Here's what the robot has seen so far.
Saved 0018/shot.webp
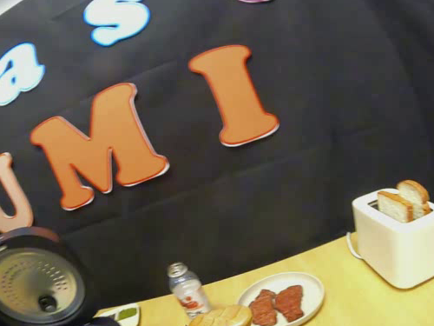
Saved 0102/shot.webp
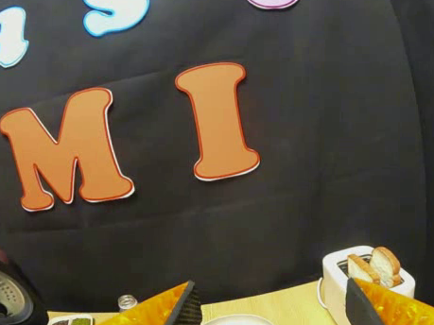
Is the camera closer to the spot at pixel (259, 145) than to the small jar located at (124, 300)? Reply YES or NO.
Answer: NO
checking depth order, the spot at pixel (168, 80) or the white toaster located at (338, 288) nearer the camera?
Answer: white toaster located at (338, 288)
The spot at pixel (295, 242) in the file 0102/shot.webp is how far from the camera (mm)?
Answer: 771
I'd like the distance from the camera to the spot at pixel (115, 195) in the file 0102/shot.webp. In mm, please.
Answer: 723
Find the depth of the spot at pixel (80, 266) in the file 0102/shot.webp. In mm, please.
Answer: 761
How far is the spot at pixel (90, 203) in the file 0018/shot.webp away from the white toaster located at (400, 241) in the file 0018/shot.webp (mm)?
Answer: 774
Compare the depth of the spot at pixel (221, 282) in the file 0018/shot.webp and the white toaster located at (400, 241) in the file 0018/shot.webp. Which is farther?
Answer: spot at pixel (221, 282) in the file 0018/shot.webp
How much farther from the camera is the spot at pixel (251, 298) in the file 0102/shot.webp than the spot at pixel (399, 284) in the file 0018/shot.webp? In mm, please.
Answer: 335
